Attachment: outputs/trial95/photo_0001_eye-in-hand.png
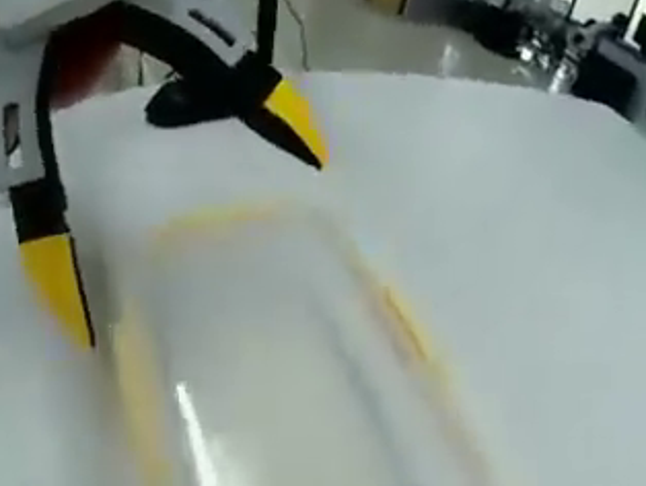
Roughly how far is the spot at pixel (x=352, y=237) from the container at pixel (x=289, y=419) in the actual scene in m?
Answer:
0.150 metres.
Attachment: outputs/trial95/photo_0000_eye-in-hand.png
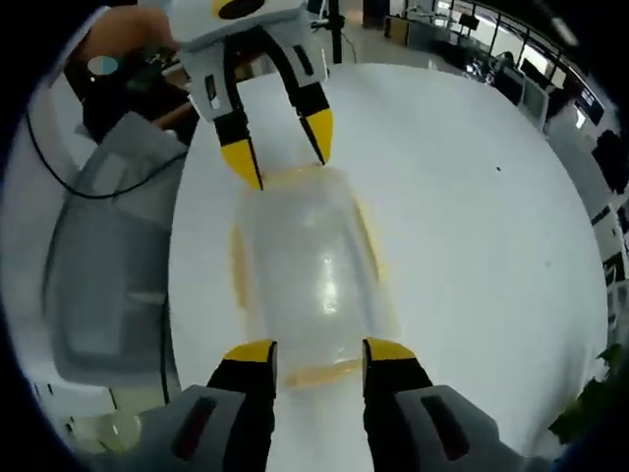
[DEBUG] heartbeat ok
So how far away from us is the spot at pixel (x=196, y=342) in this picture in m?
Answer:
0.199 metres.
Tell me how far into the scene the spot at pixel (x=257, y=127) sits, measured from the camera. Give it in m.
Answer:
0.336 metres.
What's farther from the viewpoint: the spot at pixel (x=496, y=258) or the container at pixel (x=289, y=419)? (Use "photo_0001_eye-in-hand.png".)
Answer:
The spot at pixel (x=496, y=258).
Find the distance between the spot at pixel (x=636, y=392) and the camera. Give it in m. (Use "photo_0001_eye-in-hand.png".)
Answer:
0.249 metres.
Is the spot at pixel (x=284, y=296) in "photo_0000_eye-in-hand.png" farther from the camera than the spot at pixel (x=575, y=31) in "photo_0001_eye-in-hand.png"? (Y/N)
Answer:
N.
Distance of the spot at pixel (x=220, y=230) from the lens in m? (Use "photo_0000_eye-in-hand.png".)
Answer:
0.254 metres.
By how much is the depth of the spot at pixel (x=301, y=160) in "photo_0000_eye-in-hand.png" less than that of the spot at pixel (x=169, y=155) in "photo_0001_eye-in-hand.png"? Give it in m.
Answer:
0.082 metres.
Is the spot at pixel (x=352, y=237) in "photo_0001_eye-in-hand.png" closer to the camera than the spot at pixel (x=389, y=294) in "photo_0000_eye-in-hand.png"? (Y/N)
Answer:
N.
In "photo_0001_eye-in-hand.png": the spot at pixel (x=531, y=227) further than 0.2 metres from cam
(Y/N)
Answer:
Y.
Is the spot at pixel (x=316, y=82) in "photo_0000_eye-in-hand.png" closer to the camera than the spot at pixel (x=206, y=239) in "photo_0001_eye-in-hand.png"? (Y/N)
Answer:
Y.
